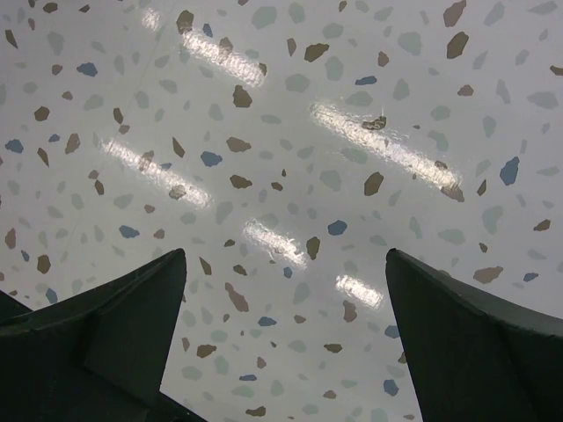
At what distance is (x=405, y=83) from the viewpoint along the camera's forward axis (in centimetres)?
26.5

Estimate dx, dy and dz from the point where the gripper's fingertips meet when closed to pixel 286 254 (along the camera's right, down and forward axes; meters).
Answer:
(0.000, 0.014, 0.145)

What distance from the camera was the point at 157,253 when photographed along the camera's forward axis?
311 mm

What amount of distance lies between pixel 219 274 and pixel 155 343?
19.1 cm

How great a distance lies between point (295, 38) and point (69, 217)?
0.256 meters

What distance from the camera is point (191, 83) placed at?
0.288 metres

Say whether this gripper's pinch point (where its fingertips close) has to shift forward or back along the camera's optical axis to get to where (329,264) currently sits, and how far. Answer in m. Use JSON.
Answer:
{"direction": "forward", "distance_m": 0.141}

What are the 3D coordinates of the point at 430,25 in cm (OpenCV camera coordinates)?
(10.7, -14.3, 25.7)

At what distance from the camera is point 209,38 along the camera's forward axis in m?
0.281

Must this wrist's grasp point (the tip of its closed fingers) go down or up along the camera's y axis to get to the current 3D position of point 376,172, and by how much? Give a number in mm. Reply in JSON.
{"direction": "up", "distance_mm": 53}

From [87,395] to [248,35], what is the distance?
27.3 cm

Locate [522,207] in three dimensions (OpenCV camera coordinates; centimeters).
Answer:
(18.0, -0.7, 26.3)

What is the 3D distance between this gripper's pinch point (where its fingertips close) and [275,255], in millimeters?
147

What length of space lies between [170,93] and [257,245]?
148 mm

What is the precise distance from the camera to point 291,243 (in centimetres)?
29.3

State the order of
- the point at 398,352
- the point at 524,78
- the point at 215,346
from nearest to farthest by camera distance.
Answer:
the point at 524,78, the point at 398,352, the point at 215,346

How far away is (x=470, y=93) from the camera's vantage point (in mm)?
259

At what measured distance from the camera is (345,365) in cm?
29.9

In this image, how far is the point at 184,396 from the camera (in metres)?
0.325

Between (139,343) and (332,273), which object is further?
(332,273)

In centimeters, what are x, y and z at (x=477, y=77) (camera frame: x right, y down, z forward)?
(14.1, -10.4, 25.7)

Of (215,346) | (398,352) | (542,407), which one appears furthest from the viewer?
(215,346)

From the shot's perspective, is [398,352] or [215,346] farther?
[215,346]

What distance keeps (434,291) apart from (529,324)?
0.105 ft

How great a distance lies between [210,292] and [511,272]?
0.818ft

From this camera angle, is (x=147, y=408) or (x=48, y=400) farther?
(x=147, y=408)

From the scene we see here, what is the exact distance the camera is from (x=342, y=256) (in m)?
0.288
